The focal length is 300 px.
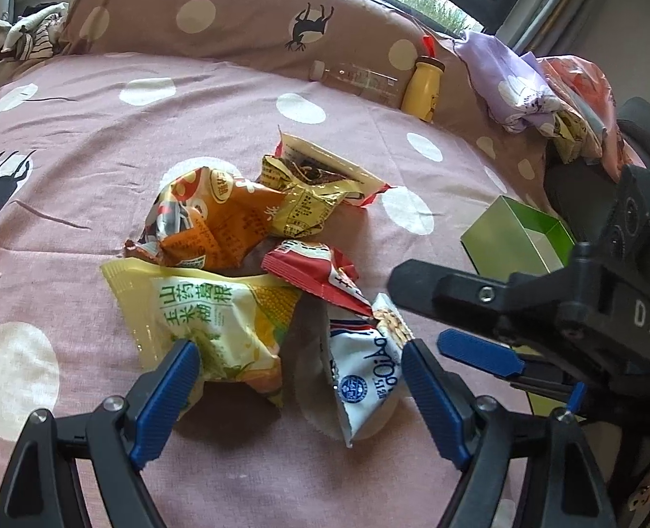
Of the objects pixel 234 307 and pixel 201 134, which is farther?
pixel 201 134

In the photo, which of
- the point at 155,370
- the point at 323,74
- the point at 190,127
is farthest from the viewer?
the point at 323,74

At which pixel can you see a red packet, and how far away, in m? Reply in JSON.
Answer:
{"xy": [314, 272], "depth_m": 0.146}

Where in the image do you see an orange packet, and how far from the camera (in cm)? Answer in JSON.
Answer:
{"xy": [212, 229], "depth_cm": 15.2}

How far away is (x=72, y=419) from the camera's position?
0.055 metres

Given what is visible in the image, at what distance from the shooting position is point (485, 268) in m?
0.278

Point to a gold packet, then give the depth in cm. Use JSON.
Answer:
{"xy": [304, 200], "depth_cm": 18.4}

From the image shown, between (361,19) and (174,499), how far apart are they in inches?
26.51

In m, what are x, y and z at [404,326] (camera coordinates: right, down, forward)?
(0.044, 0.034, 0.158)

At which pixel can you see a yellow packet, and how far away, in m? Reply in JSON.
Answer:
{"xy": [212, 330], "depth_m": 0.113}

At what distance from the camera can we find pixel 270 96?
33.0cm

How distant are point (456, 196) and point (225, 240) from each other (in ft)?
1.060

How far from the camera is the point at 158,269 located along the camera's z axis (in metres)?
0.114

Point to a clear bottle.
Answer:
(352,79)

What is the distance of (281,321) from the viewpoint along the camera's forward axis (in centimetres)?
13.5

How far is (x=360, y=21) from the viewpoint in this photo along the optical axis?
419 mm

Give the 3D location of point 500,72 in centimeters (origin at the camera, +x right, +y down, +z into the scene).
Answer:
(40.6, -43.0, 48.2)

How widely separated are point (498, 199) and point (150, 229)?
0.299m

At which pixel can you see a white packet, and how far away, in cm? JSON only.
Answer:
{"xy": [364, 364], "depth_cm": 13.1}

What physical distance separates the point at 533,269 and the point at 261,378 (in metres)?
0.246

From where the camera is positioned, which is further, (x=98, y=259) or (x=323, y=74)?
(x=323, y=74)

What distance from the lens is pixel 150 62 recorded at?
11.72 inches

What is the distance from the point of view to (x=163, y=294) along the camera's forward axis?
0.111 meters
